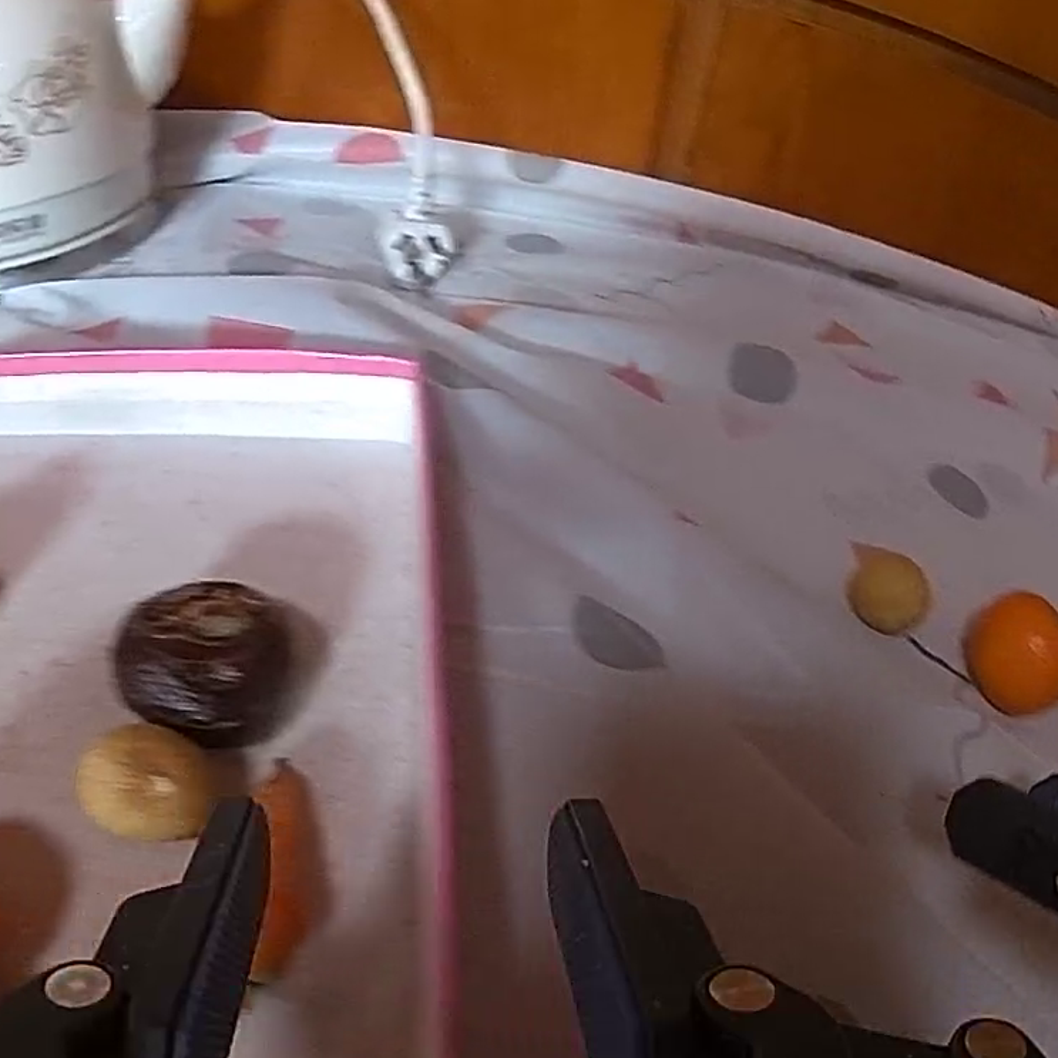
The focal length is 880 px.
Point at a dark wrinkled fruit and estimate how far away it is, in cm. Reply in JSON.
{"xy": [201, 660], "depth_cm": 18.7}
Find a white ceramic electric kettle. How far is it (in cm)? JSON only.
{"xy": [12, 80], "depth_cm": 29.7}
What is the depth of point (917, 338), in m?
0.39
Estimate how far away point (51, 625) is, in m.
0.22
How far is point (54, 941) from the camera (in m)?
0.16
